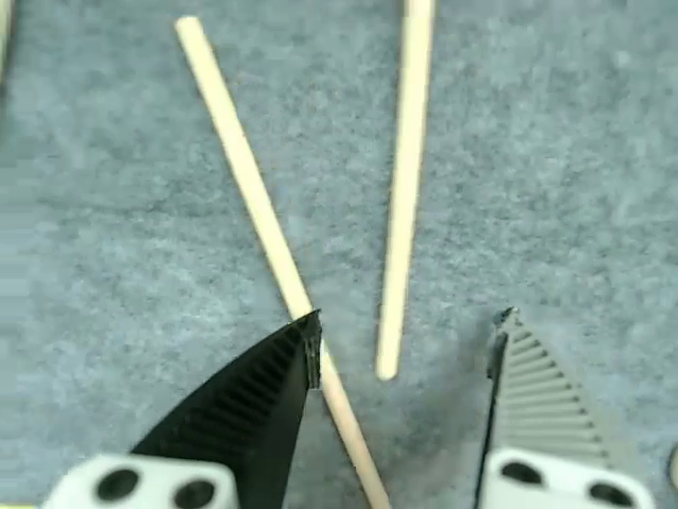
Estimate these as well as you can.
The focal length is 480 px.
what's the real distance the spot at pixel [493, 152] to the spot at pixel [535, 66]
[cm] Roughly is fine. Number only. 2
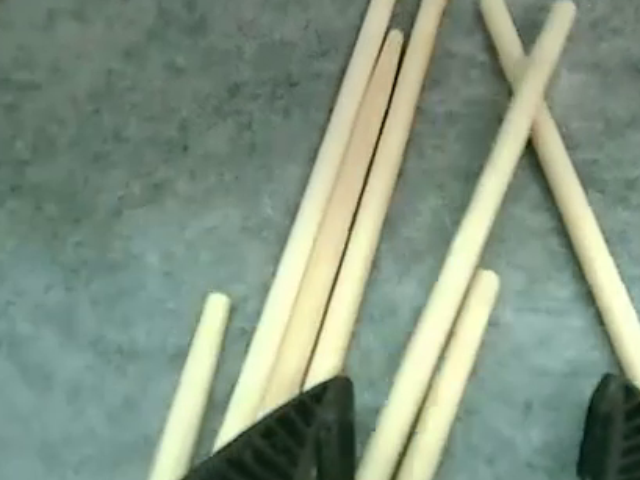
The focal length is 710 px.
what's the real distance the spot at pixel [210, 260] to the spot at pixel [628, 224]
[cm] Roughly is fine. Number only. 10
